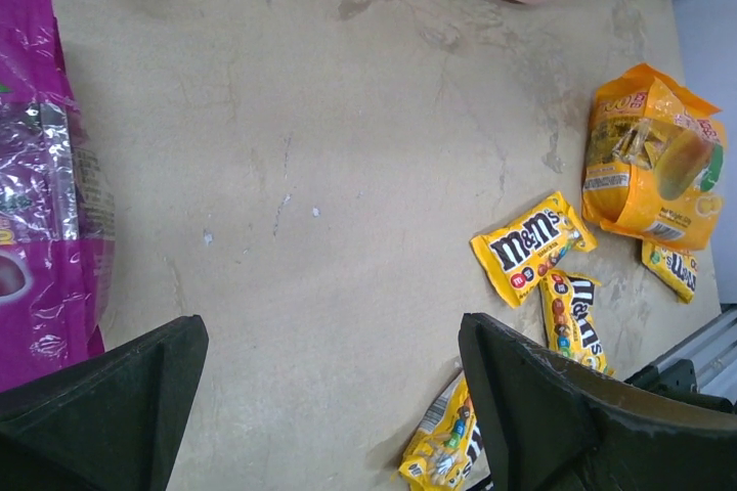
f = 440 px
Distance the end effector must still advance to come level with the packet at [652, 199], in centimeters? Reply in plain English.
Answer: 22.8 cm more.
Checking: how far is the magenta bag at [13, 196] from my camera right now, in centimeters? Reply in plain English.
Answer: I'd say 15.2 cm.
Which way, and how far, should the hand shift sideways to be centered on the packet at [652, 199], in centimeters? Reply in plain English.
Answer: Best guess: 28.5 cm right.
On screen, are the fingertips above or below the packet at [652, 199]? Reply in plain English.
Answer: The fingertips appear below the packet at [652, 199] in the photo.
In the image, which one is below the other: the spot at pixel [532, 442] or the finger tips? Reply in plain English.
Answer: In the image, the spot at pixel [532, 442] is below the finger tips.
